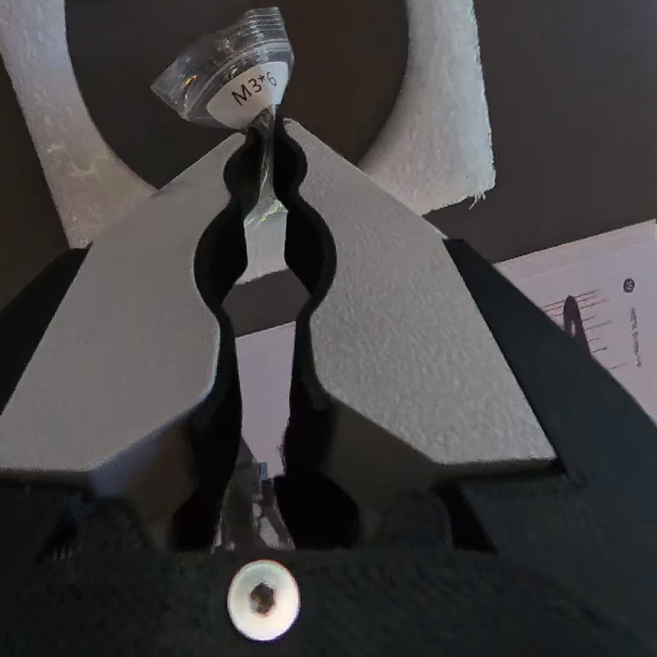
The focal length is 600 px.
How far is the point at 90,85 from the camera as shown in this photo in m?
0.129

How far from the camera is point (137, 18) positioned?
12.6 centimetres

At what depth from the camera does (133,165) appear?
142 mm

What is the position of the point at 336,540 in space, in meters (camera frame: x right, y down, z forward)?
(0.001, 0.061, 0.204)

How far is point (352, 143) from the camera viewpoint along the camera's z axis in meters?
0.164

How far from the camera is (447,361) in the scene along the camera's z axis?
81 millimetres

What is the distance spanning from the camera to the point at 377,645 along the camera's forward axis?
56 mm

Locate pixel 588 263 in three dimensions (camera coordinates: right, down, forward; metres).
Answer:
(0.090, -0.025, 0.219)

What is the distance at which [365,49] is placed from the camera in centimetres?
15.3

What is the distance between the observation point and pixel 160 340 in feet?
0.263

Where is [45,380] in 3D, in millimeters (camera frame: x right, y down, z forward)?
(-35, 6, 75)

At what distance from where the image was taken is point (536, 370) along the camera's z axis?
0.266 ft
